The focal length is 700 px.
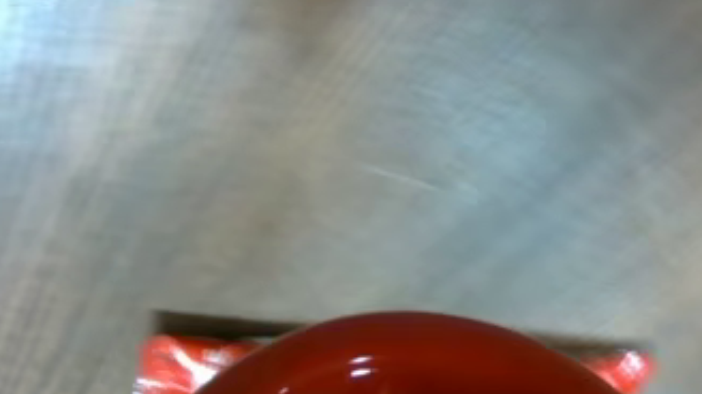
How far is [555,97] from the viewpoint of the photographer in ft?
0.42

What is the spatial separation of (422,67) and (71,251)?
0.09 metres

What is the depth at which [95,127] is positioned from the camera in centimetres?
12.7

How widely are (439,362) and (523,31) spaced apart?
70mm

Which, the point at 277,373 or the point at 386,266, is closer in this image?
the point at 277,373

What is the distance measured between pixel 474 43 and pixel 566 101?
2.4 cm

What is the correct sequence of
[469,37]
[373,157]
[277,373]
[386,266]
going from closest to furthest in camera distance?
1. [277,373]
2. [469,37]
3. [373,157]
4. [386,266]

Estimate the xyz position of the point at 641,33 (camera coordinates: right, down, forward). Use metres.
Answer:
(0.051, -0.028, 0.120)

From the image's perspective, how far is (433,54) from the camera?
0.393ft

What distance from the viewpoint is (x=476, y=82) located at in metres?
0.12

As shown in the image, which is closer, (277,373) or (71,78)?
(277,373)

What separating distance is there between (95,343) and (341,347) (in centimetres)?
13.4

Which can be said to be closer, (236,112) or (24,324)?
(236,112)

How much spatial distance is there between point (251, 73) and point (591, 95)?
6.3 centimetres

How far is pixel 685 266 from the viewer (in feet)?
0.59

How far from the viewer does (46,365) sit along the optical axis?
7.47 inches

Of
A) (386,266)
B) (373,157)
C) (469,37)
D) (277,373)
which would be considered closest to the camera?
(277,373)

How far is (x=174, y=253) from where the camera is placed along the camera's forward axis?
0.515 feet

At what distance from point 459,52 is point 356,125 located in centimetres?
2.4

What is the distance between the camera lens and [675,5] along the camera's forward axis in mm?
115

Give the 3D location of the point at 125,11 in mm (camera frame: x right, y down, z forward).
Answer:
(-34, -28, 110)

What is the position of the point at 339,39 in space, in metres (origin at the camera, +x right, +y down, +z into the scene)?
(-0.002, -0.026, 0.116)

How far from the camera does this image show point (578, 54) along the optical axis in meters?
0.12
